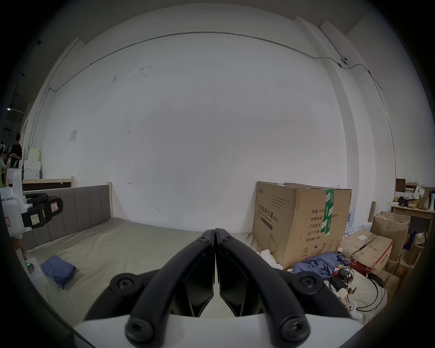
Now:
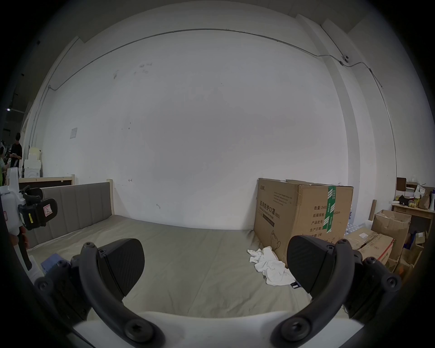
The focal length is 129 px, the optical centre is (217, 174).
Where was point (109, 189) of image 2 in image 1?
[109, 192]
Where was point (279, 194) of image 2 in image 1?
[277, 197]
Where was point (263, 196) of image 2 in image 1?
[261, 200]
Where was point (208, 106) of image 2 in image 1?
[206, 110]
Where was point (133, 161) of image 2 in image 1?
[132, 164]
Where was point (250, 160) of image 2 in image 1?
[249, 164]
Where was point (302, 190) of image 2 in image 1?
[300, 194]
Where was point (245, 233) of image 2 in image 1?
[244, 236]
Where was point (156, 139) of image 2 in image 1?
[155, 142]
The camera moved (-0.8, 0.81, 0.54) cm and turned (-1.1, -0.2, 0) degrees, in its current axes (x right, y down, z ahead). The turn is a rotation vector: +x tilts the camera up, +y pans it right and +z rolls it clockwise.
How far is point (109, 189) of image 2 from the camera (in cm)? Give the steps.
Match in image 1: (109, 192)
Lens distortion: too large to triangulate
Estimated depth ≈ 105.6 cm
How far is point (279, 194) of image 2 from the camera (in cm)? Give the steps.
Match in image 1: (277, 197)
Lens distortion: too large to triangulate
Estimated depth ≈ 72.4 cm
